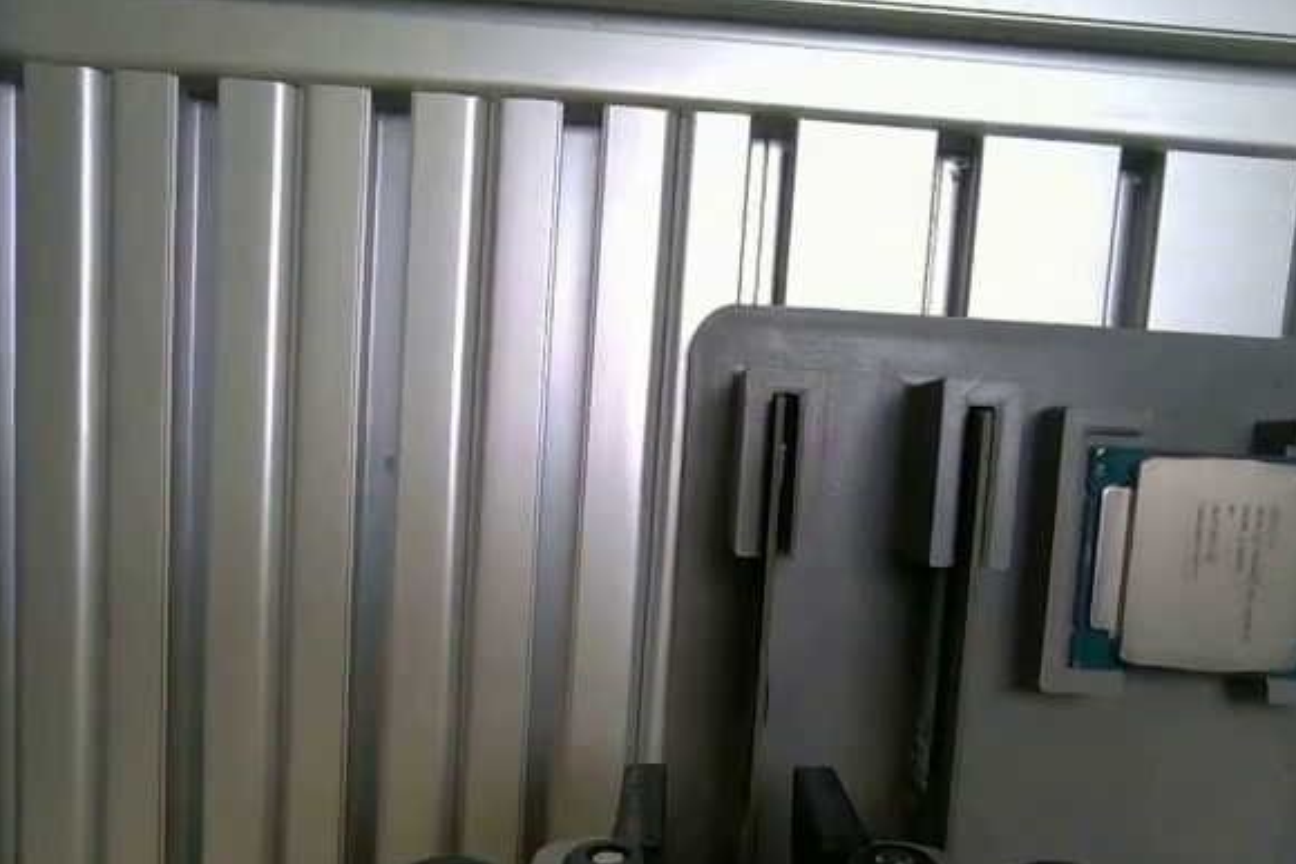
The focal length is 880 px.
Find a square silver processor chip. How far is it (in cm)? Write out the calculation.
Pixel: (1225, 532)
Edges: (1210, 670), (1233, 462)
Apparent size = sqrt((1233 - 1210)^2 + (670 - 462)^2) = 209 px
True size ≈ 4.2 cm
Depth = focal length * true size / apparent size = 880 * 4.2 / 209 = 17.7 cm
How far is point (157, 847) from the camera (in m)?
0.195
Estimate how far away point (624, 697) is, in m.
0.194
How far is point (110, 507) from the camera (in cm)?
19.0
